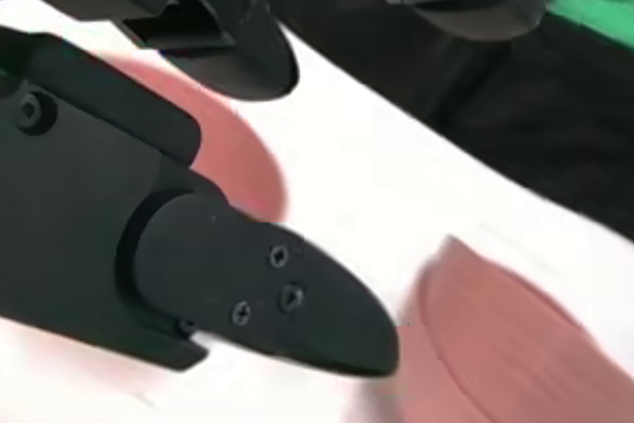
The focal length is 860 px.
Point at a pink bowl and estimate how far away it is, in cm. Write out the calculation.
Pixel: (533, 370)
Edge pixels: (481, 408), (568, 318)
Size in the image = sqrt((568 - 481)**2 + (408 - 318)**2) = 125 px
Real size ~ 4.9 cm
Distance from the camera = focal length * real size / size in the image = 860 * 4.9 / 125 = 33.7 cm
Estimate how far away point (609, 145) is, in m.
0.937
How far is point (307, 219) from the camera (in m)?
0.468
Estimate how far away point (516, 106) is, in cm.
92.8
